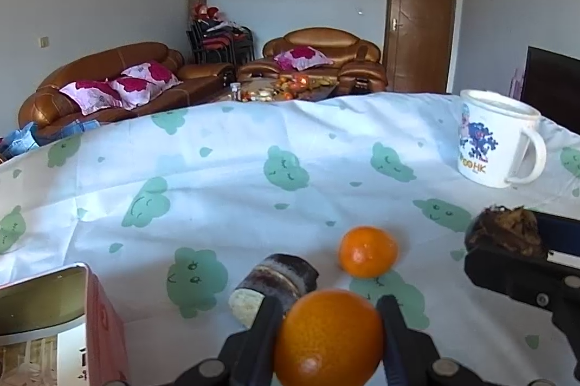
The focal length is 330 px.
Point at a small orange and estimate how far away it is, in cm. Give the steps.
Pixel: (367, 250)
Edge pixels: (338, 247), (398, 259)
Size in the image = sqrt((398 - 338)^2 + (259 - 247)^2) = 61 px
Real size ≈ 4.1 cm
Depth = focal length * real size / size in the image = 330 * 4.1 / 61 = 22.2 cm
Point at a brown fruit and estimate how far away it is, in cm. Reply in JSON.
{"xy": [504, 229], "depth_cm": 13.1}
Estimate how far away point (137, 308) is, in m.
0.187
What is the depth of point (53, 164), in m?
0.265
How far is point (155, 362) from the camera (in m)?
0.156
